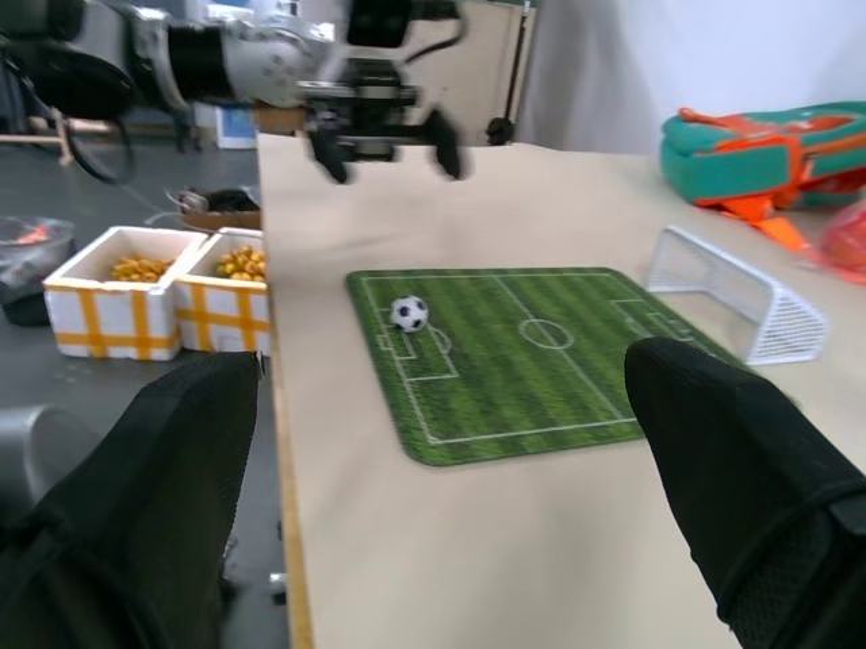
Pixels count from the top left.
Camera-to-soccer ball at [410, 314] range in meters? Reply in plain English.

The soccer ball at [410, 314] sits 0.320m from the camera.

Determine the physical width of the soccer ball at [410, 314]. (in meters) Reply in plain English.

The real-world width of the soccer ball at [410, 314] is close to 0.022m.

